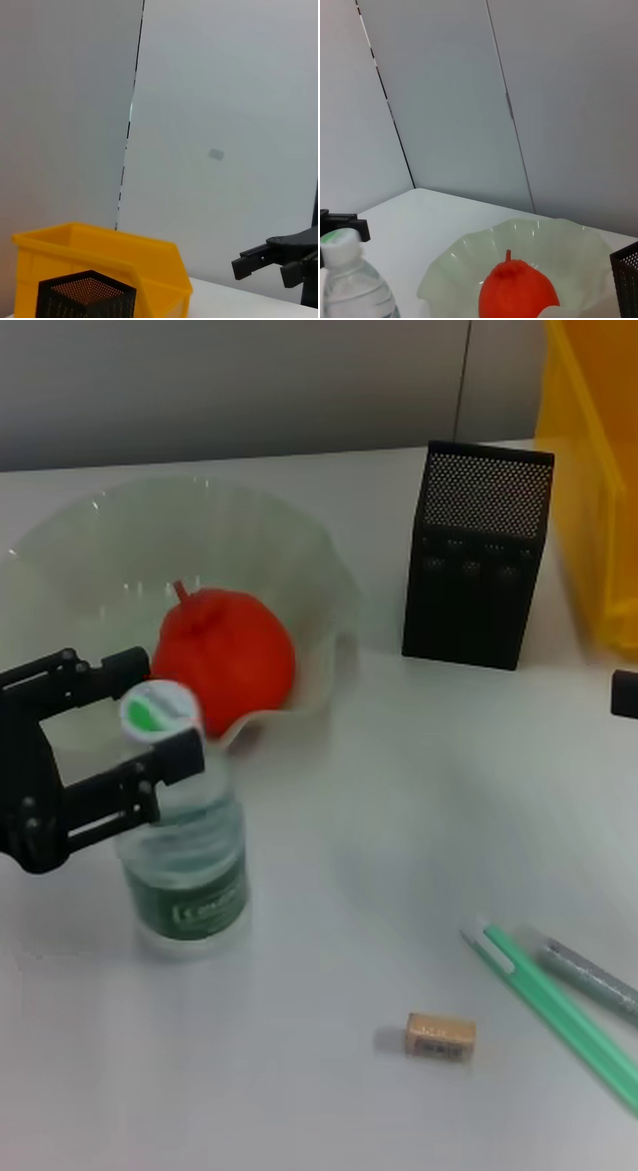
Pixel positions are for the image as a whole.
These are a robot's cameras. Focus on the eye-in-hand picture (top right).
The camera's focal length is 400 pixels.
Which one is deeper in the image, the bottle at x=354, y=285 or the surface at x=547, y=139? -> The surface at x=547, y=139
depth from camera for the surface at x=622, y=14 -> 49.2 centimetres
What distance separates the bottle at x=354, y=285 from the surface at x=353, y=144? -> 63.4 centimetres
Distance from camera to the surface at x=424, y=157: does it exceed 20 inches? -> Yep
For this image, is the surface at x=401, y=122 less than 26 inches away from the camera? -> Nope
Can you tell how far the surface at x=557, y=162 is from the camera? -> 65.6 centimetres
